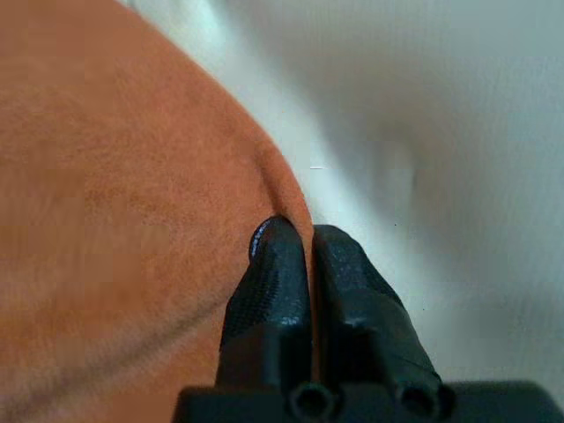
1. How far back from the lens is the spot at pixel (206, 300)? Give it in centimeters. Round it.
The spot at pixel (206, 300) has a depth from the camera of 9 centimetres.
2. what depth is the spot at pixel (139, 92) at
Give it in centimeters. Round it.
The z-distance from the camera to the spot at pixel (139, 92) is 10 centimetres.
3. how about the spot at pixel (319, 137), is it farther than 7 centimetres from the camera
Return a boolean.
True
